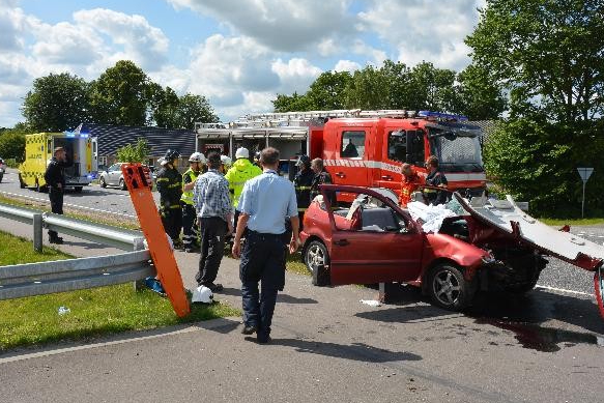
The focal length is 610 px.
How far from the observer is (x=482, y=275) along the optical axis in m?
7.27

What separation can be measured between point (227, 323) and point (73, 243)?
21.2 ft

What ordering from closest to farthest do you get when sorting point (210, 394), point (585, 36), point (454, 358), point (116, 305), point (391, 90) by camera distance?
point (210, 394)
point (454, 358)
point (116, 305)
point (585, 36)
point (391, 90)

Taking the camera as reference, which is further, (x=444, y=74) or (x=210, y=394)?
(x=444, y=74)

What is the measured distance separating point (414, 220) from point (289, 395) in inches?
159

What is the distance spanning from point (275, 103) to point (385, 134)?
62.4m

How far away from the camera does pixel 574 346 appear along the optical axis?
614 centimetres

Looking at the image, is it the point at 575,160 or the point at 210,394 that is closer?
the point at 210,394

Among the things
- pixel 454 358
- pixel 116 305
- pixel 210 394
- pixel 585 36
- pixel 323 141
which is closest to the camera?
pixel 210 394

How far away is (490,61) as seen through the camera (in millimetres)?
25303

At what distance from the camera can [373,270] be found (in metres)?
7.45

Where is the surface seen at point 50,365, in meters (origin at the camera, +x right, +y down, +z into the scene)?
(-2.10, 1.37, 5.25)

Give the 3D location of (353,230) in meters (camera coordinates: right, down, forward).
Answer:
(0.65, 0.36, 7.64)

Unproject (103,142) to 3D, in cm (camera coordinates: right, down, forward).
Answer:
(-1779, -530, 5535)

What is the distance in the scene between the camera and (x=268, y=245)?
5.86 metres

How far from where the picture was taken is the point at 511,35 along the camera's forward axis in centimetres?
2449

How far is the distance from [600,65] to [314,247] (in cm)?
1868

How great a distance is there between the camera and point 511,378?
16.8ft

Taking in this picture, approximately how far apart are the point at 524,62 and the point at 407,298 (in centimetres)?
1893

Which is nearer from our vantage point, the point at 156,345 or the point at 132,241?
the point at 156,345

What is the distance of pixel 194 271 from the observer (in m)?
9.34

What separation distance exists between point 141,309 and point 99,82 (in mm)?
71983

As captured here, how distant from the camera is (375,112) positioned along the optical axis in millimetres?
14953
